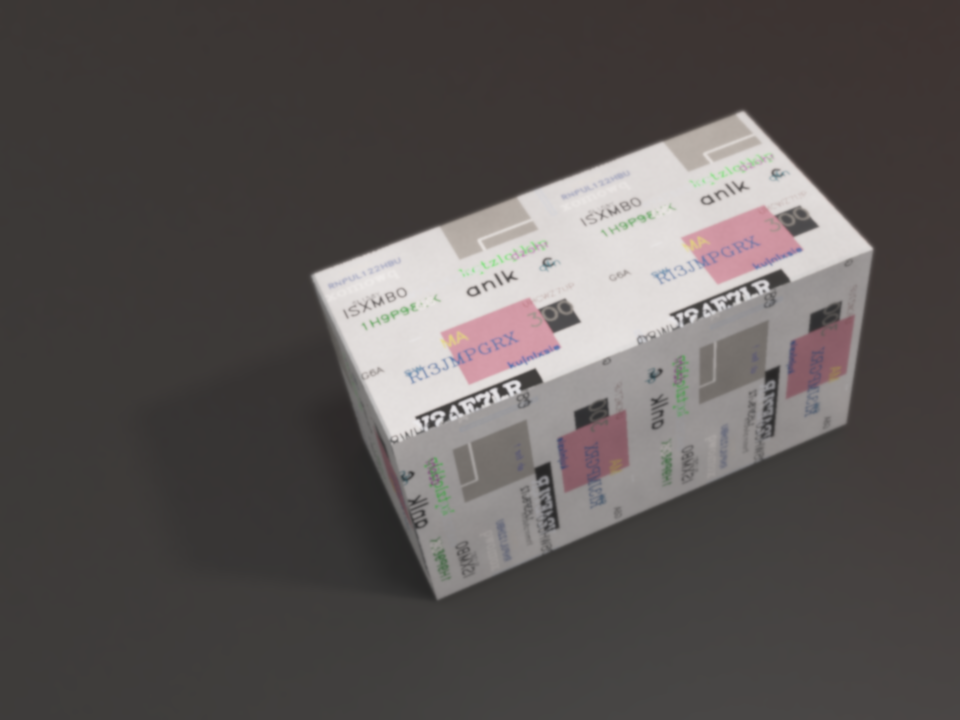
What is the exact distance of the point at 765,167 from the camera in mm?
338

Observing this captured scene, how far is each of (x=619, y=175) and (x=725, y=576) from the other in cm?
11.2

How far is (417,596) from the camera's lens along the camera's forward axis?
35.1 cm

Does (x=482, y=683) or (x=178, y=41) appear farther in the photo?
(x=178, y=41)

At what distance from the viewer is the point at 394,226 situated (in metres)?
0.449

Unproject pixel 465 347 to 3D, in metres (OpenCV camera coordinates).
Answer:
(-0.004, -0.003, 0.310)

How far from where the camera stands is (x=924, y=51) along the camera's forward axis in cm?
47.5

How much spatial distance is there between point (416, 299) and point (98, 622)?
13.2 centimetres

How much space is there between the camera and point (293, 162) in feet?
1.569

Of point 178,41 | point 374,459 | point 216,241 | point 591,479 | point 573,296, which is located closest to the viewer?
point 573,296

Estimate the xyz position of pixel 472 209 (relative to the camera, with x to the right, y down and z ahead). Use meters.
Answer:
(-0.003, -0.053, 0.449)

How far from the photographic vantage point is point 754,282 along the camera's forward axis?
0.312m

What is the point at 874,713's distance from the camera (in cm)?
31.3

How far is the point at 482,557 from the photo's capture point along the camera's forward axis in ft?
1.123

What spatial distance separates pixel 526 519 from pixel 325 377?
99mm

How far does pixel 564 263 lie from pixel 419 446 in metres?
0.063

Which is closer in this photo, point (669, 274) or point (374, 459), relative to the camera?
point (669, 274)

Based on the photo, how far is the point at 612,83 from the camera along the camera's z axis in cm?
48.5

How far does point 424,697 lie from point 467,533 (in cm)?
4.4

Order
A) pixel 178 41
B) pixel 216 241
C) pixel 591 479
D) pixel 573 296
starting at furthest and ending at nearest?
1. pixel 178 41
2. pixel 216 241
3. pixel 591 479
4. pixel 573 296

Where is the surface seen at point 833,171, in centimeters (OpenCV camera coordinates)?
(12.2, -6.5, 43.9)

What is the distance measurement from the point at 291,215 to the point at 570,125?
0.355 ft

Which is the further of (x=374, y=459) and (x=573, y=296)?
(x=374, y=459)
